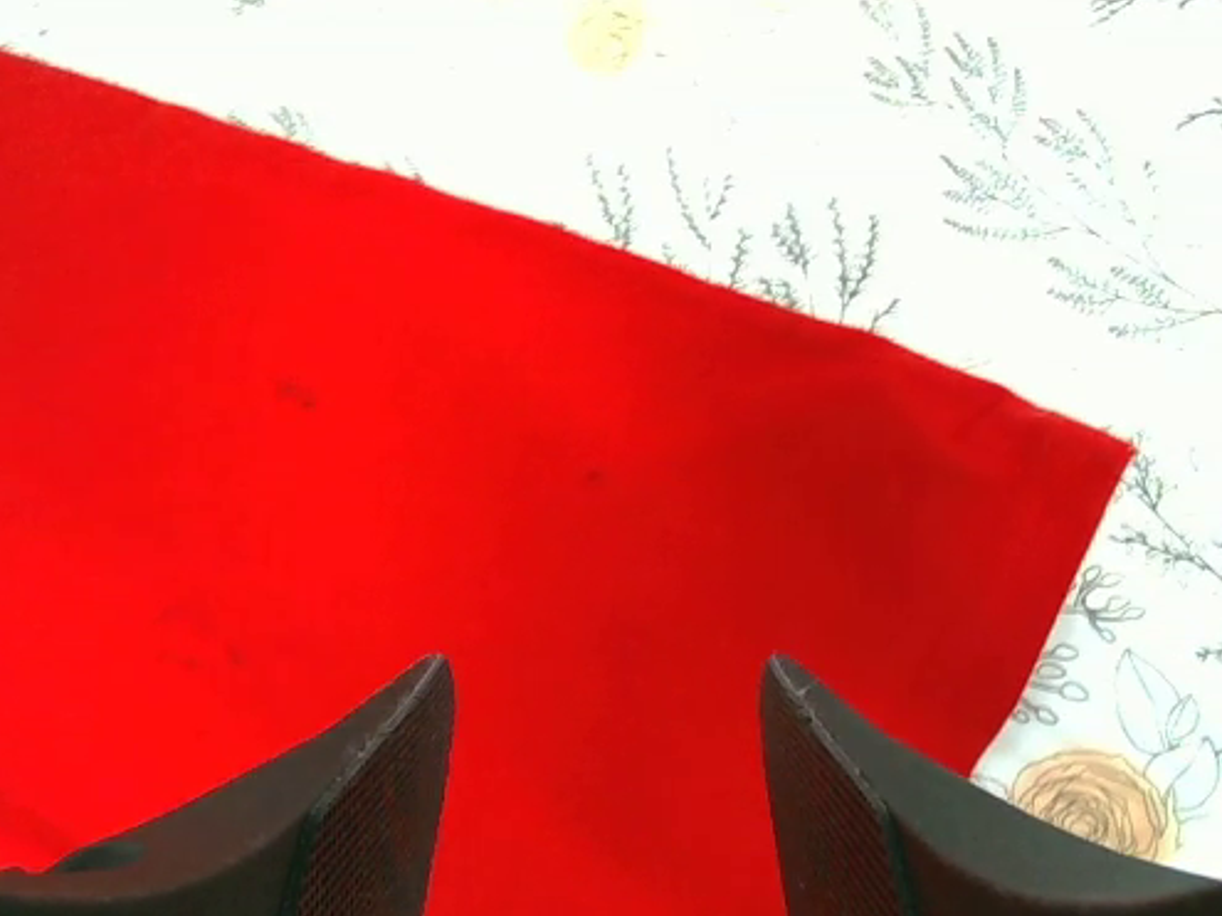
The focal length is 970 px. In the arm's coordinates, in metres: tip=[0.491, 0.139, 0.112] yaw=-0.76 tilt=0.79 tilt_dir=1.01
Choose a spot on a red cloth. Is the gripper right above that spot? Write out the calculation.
Red cloth: pixel (220, 423)
Where the gripper would land: (683, 589)
Offset right in the picture ≈ -0.126 m
Offset up in the picture ≈ 0.041 m
Picture right, in the arm's axes = (cos(yaw), sin(yaw)) = (cos(-0.76), sin(-0.76)) = (0.725, -0.689)
Picture up, in the arm's axes = (-sin(yaw), cos(yaw)) = (0.689, 0.725)
Move = offset right · picture right + offset up · picture up = -0.126 · (0.725, -0.689) + 0.041 · (0.689, 0.725) = (-0.063, 0.117) m
New position = tip + move = (0.491, 0.139) + (-0.063, 0.117) = (0.428, 0.256) m
Distance to move = √((-0.063)² + 0.117²) = 0.133 m
Lined up (within 0.02 m)? 0.133 ≥ 0.02, so no
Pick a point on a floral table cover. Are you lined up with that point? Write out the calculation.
Floral table cover: pixel (1092, 176)
Where the gripper would land: (683, 589)
Offset right in the picture ≈ 0.090 m
Offset up in the picture ≈ 0.094 m
Picture right, in the arm's axes = (cos(yaw), sin(yaw)) = (cos(-0.76), sin(-0.76)) = (0.725, -0.689)
Picture up, in the arm's axes = (-sin(yaw), cos(yaw)) = (0.689, 0.725)
Move = offset right · picture right + offset up · picture up = 0.090 · (0.725, -0.689) + 0.094 · (0.689, 0.725) = (0.130, 0.006) m
New position = tip + move = (0.491, 0.139) + (0.130, 0.006) = (0.621, 0.145) m
Distance to move = √(0.130² + 0.006²) = 0.130 m
Lined up (within 0.02 m)? 0.130 ≥ 0.02, so no
